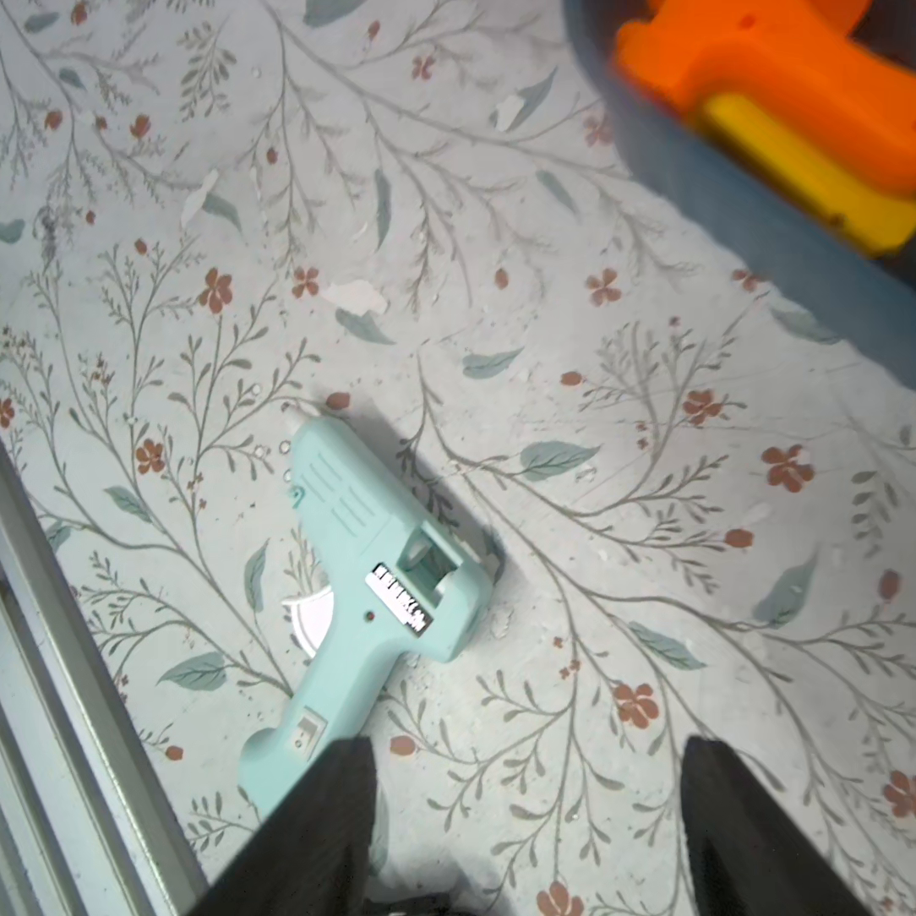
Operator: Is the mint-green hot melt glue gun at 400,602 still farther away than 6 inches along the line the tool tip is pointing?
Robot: no
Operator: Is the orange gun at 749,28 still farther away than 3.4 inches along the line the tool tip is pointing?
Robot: yes
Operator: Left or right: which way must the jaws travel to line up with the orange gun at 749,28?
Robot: right
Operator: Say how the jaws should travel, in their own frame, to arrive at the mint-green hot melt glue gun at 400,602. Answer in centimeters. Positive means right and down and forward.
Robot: -4.6, 4.8, 9.7
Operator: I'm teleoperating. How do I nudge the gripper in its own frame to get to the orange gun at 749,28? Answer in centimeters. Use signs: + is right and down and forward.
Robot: 6.7, -11.9, 14.7
